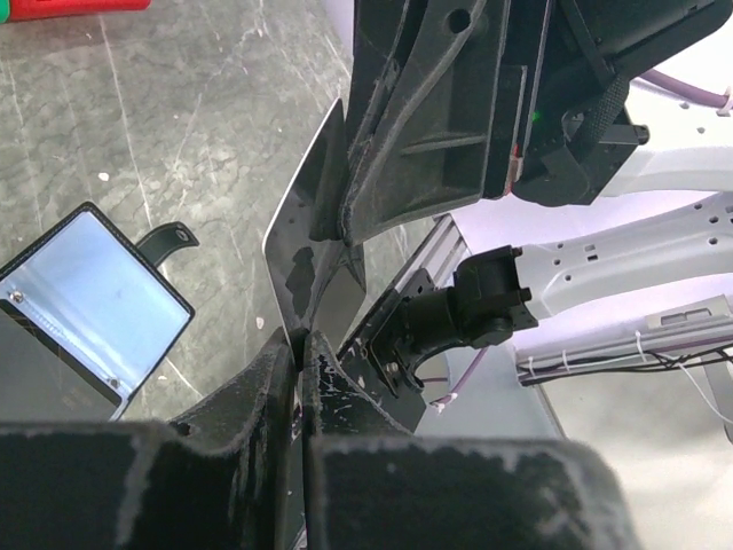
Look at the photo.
Operator: Does the end effector have to travel left to line up with the black VIP credit card?
[A] Yes [B] No
Robot: [A]
Operator: how much further does the gripper need to advance to be level with the black VIP credit card
Robot: 4 centimetres
